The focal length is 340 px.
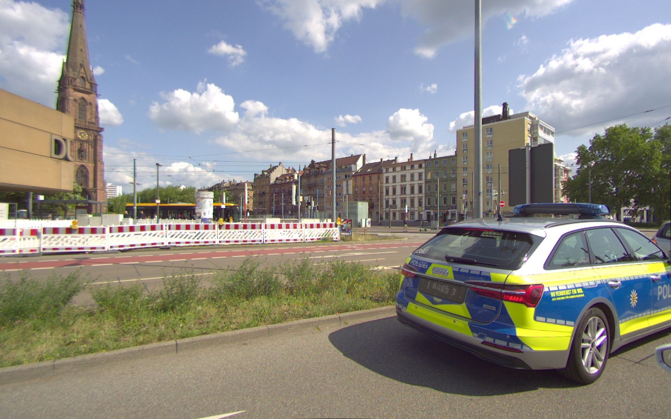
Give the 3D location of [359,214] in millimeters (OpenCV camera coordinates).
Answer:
(3544, 447, 57851)

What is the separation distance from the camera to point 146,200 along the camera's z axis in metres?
37.1

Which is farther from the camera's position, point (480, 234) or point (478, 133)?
point (478, 133)

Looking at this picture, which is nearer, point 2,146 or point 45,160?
point 2,146

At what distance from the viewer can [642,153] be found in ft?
207

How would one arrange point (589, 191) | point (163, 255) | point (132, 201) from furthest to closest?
1. point (589, 191)
2. point (132, 201)
3. point (163, 255)

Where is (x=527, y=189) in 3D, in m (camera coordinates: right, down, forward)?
(5.17, -0.58, 9.38)

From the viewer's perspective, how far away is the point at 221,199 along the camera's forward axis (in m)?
35.1

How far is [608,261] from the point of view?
352cm

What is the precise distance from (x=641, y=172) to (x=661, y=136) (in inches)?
614

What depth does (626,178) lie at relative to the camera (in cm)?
7016

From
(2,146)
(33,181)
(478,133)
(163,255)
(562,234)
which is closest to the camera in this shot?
(562,234)

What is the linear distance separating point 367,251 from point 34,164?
19875mm

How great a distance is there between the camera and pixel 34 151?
64.5 ft

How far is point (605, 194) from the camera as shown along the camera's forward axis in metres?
76.9

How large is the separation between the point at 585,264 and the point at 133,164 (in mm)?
39568

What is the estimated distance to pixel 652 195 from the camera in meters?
67.0

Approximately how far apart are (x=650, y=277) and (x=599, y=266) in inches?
43.6

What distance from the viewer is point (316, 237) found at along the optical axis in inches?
729

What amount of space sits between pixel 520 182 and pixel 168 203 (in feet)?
119

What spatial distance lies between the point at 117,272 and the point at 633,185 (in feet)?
334

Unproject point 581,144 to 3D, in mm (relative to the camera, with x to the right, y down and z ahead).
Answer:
(53113, -14206, 75211)

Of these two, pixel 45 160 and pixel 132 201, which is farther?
pixel 132 201
